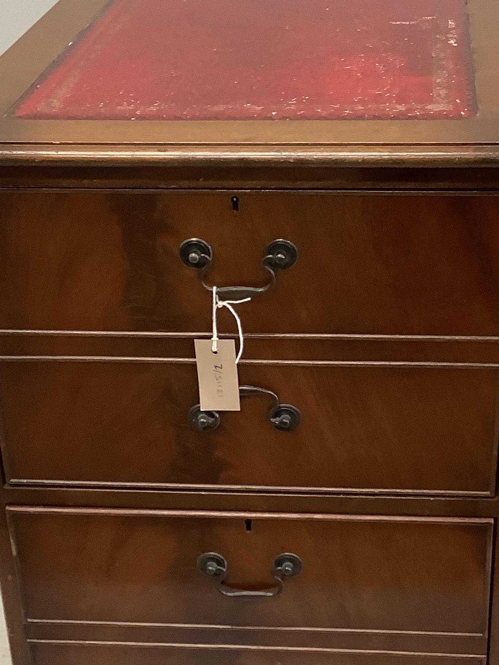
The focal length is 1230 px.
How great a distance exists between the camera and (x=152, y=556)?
1319 mm

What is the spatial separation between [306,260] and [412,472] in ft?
0.83

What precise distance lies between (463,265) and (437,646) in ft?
1.46

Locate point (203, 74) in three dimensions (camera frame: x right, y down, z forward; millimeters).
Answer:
(-47, -265, 1277)

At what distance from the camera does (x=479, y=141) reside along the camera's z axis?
1067 millimetres

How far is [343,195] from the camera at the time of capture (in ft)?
3.64

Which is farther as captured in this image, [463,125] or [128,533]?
[128,533]

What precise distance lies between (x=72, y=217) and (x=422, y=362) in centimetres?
36

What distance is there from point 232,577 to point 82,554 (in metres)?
0.16

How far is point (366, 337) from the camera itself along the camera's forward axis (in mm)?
1171

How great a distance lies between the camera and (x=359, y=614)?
1.32 metres

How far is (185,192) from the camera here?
1.12m

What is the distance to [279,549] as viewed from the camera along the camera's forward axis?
1.30 m

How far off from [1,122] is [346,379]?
0.41 m

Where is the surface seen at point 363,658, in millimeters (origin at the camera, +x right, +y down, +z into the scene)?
(125, 359, 1340)

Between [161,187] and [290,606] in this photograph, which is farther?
[290,606]

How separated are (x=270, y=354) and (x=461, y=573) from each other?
1.05ft

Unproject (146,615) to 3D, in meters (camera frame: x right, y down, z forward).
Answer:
(-0.11, 0.31, 1.35)

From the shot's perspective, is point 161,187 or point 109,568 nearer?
point 161,187

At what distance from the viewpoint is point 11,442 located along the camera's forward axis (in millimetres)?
1269

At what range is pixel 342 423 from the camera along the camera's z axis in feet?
3.99
